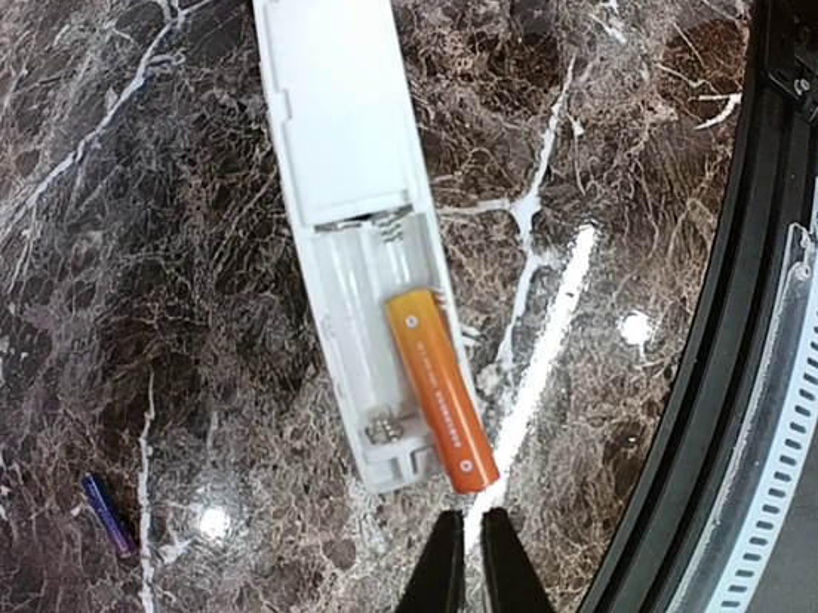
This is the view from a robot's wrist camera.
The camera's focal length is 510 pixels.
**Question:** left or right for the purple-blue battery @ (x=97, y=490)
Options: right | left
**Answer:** left

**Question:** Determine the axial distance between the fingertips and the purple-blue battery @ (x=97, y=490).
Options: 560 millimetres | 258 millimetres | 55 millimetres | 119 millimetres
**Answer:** 55 millimetres

